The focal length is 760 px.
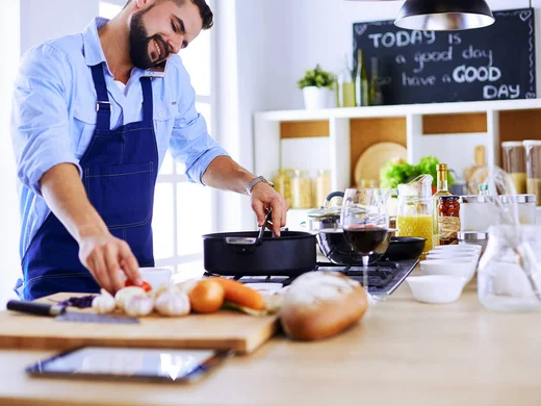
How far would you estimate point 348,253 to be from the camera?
1892mm

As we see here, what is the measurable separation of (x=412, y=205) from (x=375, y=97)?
8.70 ft

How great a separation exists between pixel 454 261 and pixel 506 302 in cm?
35

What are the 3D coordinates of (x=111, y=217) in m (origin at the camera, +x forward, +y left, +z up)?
(2.16, 0.45, -0.04)

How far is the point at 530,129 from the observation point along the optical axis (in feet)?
15.7

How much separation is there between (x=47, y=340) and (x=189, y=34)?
132cm

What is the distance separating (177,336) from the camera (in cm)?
114

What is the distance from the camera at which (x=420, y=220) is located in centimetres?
229

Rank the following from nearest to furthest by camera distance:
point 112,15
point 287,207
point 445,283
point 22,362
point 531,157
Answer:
1. point 22,362
2. point 445,283
3. point 287,207
4. point 112,15
5. point 531,157

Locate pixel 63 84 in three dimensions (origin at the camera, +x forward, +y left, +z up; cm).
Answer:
(201, 54, 31)

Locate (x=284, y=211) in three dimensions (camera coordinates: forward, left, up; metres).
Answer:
(2.22, -0.04, -0.03)

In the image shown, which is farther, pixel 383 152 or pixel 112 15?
pixel 383 152

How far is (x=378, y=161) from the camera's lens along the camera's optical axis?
198 inches

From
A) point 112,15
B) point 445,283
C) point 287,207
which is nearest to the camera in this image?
point 445,283

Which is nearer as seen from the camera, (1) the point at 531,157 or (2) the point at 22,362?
(2) the point at 22,362

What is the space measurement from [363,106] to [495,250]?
3.51 meters

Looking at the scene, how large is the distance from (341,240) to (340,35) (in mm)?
3450

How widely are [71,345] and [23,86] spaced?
3.11ft

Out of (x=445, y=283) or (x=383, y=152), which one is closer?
(x=445, y=283)

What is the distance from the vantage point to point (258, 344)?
1.15 meters

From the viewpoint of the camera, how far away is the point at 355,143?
5.13m

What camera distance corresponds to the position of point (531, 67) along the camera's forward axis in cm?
471

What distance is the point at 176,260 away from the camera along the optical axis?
4.22m
